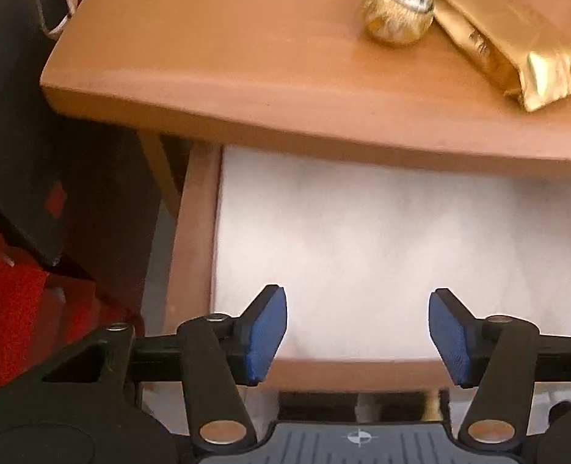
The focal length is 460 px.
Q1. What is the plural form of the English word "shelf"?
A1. The plural form of "shelf" is "shelves".

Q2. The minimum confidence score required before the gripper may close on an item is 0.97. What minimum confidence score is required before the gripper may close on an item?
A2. The minimum required confidence score is 0.97.

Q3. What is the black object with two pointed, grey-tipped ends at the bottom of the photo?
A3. A robotic gripper

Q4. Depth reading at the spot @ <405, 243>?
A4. I'd say 342 mm.

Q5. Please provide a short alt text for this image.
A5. A black gripper faces a brown surface with shiny gold items resting on it.

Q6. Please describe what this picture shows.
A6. A black gripper with grey tips is seen in front of a pale panel with a brown border, below a brown surface holding shiny gold items, with red and dark objects to the left.

